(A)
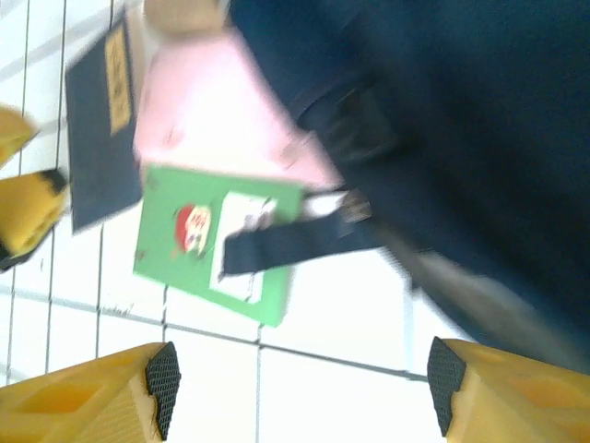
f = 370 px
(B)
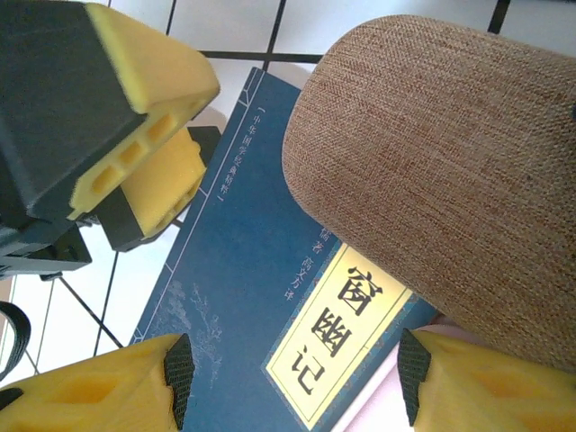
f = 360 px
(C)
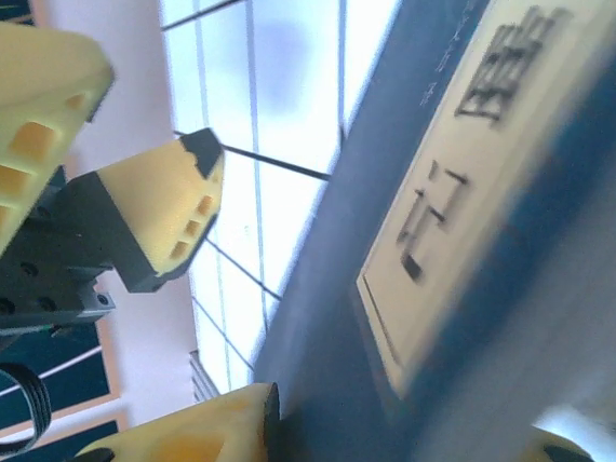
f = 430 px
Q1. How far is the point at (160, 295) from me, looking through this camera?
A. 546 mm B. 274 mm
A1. A.

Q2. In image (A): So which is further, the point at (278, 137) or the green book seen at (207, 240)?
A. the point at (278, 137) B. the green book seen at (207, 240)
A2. B.

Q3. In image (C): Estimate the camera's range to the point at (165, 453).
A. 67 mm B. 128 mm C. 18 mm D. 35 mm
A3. A.

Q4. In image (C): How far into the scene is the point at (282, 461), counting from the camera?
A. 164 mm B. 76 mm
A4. B.

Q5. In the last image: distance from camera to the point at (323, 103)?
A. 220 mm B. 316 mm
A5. A.

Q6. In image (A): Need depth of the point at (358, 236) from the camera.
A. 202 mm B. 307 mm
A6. A.

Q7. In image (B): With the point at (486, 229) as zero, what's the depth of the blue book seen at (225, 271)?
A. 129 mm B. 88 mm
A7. B.

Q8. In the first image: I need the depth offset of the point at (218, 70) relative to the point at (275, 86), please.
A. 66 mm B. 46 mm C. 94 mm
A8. A.

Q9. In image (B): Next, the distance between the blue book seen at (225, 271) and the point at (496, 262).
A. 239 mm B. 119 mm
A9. B.

